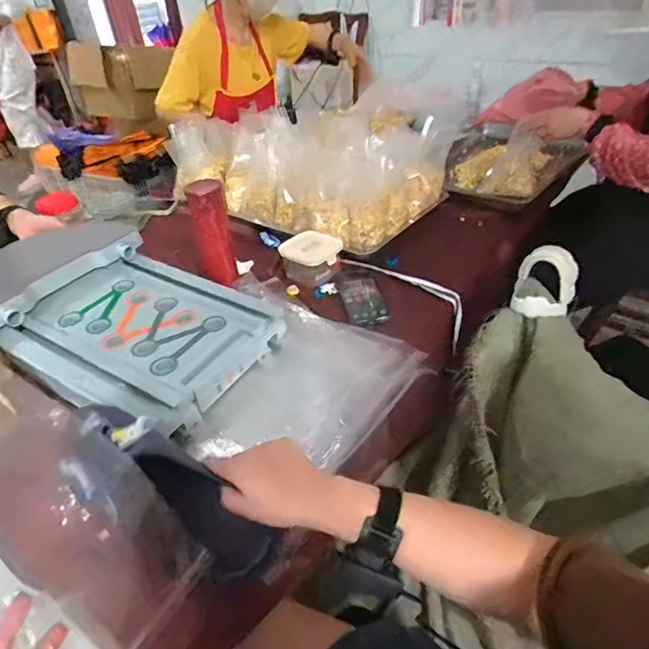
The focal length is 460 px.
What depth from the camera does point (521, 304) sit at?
0.865 meters

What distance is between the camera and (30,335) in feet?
2.352

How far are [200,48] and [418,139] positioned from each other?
0.851 m

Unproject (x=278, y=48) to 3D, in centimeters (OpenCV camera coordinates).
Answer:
(-19.5, -116.7, 192.5)

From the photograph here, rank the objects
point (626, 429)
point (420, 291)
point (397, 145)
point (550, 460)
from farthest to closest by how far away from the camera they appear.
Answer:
point (397, 145) > point (420, 291) > point (550, 460) > point (626, 429)

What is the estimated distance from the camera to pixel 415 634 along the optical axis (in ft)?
1.852

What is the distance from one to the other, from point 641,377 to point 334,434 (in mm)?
996

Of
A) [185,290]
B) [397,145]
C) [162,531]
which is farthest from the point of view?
[397,145]

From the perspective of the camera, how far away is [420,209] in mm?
1107

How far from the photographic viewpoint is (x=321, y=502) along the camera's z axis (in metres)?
0.429

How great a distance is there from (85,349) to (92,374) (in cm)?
6.2

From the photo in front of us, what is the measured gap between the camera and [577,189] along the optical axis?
1.274m

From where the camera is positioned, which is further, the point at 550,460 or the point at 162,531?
the point at 550,460

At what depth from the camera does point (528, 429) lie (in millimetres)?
726

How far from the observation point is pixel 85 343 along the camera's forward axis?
70.8 cm

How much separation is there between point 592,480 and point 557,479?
2.08 inches

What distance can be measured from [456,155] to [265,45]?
0.742m

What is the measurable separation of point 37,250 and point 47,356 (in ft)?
1.095

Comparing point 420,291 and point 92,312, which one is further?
point 420,291

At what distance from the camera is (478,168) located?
1353 mm

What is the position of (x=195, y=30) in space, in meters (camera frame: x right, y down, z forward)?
(-0.392, -0.892, 1.381)

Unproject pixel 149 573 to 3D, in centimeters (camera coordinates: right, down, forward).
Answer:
(-17.2, 24.5, 44.9)

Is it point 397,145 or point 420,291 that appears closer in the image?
point 420,291
